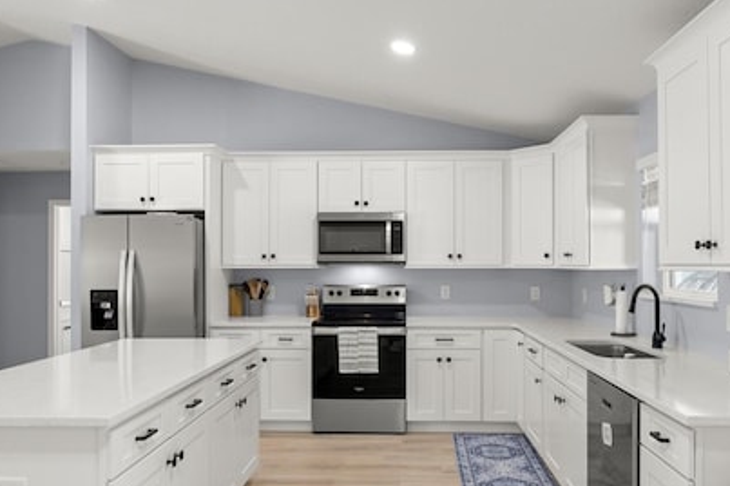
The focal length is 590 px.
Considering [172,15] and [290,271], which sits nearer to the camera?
[172,15]

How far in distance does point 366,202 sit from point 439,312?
1231mm

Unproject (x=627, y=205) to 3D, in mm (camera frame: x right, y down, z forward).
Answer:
(1776, -249, 3919)

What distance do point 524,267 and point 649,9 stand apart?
253 centimetres

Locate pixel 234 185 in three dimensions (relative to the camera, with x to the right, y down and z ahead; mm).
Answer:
(-1121, -489, 5198)

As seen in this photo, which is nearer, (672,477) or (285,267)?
(672,477)

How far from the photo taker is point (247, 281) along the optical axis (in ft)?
17.8

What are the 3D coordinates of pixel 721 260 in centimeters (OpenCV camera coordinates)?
(133, 6, 214)

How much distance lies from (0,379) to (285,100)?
12.2 ft

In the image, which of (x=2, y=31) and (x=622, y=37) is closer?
(x=622, y=37)

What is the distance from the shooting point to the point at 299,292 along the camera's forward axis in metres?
5.44

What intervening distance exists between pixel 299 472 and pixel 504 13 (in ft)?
10.1

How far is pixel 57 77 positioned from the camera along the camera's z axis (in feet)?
18.5

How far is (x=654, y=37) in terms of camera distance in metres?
2.97

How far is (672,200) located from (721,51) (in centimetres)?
64

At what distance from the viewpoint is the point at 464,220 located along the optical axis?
5056 mm

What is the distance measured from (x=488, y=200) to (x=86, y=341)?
11.2 feet

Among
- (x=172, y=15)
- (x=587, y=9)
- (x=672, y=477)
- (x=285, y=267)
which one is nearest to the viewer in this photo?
(x=672, y=477)

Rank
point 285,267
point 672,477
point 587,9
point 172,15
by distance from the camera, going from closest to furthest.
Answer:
point 672,477 < point 587,9 < point 172,15 < point 285,267

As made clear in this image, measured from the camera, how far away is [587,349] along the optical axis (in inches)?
132

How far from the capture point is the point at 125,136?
5.56 m

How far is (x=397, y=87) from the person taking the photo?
15.6ft

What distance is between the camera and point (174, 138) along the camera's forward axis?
560cm
